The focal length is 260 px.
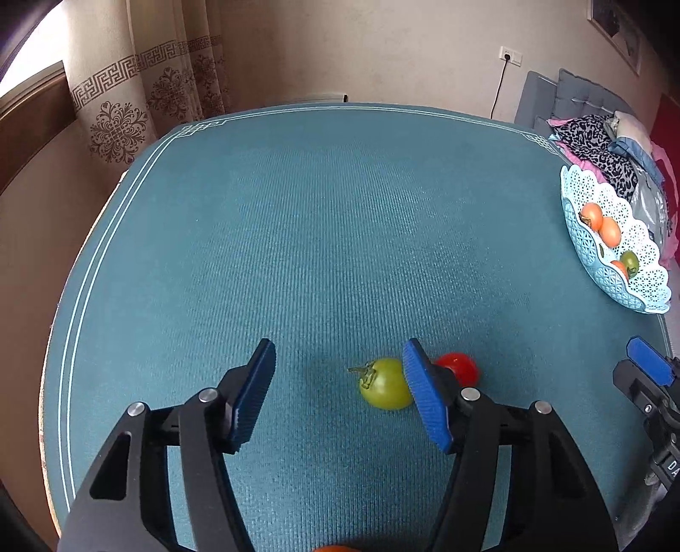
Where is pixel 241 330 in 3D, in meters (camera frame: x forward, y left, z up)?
(0.151, 0.059, -0.032)

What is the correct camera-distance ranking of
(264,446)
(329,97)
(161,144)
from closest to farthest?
(264,446) < (161,144) < (329,97)

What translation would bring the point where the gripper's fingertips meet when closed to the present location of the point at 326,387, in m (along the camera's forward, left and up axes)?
(0.005, 0.006, -0.025)

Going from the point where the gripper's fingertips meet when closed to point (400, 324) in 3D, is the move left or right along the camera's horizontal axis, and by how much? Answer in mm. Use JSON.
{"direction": "right", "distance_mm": 40}

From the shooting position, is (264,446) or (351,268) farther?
(351,268)

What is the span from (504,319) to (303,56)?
1.348 meters

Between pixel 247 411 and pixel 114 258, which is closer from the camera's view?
pixel 247 411

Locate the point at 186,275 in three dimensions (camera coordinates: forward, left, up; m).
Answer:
(0.170, 0.110, 0.003)

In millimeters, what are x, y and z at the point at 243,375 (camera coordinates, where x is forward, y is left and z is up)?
(82, 32, -33)

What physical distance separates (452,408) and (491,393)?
0.093m

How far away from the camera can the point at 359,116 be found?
334 millimetres

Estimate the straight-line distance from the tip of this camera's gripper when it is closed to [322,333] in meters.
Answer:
0.024

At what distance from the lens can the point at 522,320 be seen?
16.0 cm

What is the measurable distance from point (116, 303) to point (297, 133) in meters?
0.275

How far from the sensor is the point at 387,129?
30.9 centimetres

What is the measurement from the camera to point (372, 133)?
0.979 ft

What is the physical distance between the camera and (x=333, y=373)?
14.0 cm

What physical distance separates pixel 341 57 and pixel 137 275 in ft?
4.348

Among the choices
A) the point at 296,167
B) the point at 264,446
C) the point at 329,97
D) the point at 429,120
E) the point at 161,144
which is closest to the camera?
the point at 264,446

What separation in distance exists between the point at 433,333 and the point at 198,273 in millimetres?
167

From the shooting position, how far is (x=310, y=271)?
0.176m

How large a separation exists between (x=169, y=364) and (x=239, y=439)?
10.6 centimetres

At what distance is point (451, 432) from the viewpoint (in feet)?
0.203

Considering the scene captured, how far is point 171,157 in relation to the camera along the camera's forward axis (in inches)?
10.26

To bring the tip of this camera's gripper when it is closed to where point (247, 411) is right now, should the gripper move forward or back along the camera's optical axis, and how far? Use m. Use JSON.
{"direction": "back", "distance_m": 0.059}

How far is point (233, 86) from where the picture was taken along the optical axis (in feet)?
3.178

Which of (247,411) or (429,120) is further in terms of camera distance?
(429,120)
